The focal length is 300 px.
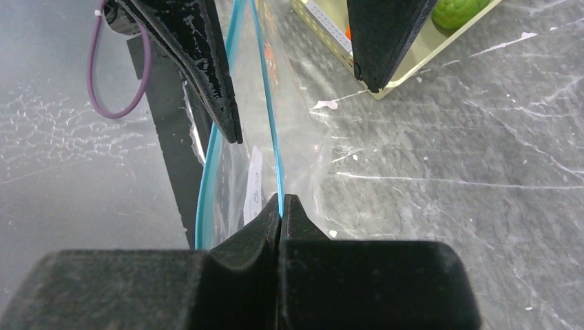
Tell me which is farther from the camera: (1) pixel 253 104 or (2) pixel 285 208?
(1) pixel 253 104

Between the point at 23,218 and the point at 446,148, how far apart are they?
60.2 cm

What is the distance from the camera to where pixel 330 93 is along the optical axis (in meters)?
0.420

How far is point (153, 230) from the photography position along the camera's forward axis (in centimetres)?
40.9

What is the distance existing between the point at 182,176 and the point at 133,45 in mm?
212

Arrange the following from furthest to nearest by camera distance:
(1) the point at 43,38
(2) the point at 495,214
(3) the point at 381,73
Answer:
(1) the point at 43,38 → (2) the point at 495,214 → (3) the point at 381,73

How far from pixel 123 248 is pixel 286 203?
1.255 ft

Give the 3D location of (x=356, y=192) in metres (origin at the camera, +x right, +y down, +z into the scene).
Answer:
(0.080, 0.038, 0.403)

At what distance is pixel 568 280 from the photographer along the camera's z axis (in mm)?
378

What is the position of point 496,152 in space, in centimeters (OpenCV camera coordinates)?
(26.8, -1.4, 39.9)

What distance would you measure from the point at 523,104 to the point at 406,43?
40.7 centimetres

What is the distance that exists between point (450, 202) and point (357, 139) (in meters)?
0.148

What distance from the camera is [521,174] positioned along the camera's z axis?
39.5 cm

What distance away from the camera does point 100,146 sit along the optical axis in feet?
1.397

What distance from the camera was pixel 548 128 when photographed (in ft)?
1.310

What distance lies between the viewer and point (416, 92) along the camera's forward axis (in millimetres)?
414

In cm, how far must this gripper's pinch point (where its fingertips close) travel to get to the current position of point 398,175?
29.1

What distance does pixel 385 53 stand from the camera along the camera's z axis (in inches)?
4.26

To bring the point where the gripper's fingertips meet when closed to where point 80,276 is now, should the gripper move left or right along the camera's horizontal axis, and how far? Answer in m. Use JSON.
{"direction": "left", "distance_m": 0.017}

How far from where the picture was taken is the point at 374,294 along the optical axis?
1.18 inches

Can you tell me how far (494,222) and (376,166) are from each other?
0.170m

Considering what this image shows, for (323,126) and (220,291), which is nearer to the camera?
(220,291)

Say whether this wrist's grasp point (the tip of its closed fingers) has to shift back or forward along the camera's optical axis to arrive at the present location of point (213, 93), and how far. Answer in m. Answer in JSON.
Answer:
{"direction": "back", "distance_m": 0.061}

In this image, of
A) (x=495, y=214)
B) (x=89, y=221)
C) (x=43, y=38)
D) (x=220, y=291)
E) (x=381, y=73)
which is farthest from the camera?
(x=43, y=38)

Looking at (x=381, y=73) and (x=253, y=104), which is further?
(x=253, y=104)

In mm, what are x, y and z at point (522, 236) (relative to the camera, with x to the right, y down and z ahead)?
(294, 95, 386)

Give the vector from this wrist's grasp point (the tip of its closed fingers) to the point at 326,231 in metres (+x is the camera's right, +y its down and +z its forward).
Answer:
(0.044, 0.072, 0.251)
